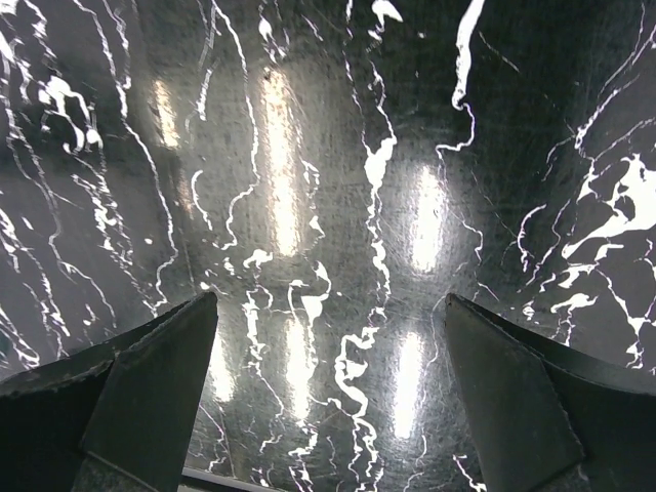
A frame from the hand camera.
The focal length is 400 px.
> I want to know how far pixel <601, 159> is from the camera.
18.4 centimeters
> For pixel <163, 291> and pixel <472, 56>, how much farther from the camera is the first?
12.4 centimeters
> Nearer to camera: pixel <533, 460>, or pixel <296, 192>?
pixel <533, 460>
> What is the depth value of pixel <260, 280>?
27.0 centimeters
> What distance is pixel <433, 356> from the camera at?
27.0 centimeters
